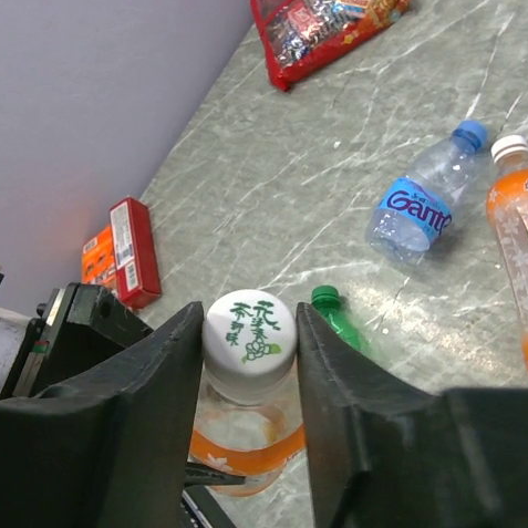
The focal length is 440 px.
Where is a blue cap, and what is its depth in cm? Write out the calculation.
Position in the image: (470, 130)
Edge pixels: (460, 124), (485, 142)
Apparent size = sqrt((485 - 460)^2 + (142 - 124)^2) = 31 px
True size: about 3.1 cm
Distance = focal length * true size / apparent size = 440 * 3.1 / 31 = 44.0 cm
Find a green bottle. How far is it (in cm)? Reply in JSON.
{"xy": [325, 296], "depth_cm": 46.0}
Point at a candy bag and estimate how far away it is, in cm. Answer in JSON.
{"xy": [306, 32], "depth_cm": 61.6}
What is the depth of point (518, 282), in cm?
34.2
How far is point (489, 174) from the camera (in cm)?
44.0
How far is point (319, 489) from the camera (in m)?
0.080
